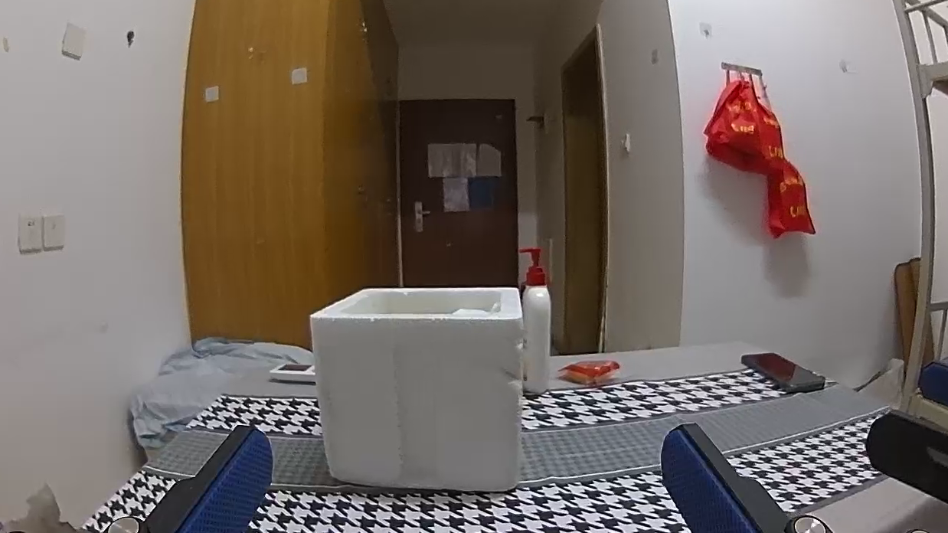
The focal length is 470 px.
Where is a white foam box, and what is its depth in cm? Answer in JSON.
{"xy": [416, 371], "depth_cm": 38.0}
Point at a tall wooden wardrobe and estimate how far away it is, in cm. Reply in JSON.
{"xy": [289, 211], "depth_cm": 157.4}
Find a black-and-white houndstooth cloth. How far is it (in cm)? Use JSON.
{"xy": [608, 519], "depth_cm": 34.0}
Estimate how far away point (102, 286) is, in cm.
107.3
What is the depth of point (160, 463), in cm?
40.6
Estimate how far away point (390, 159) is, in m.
3.558
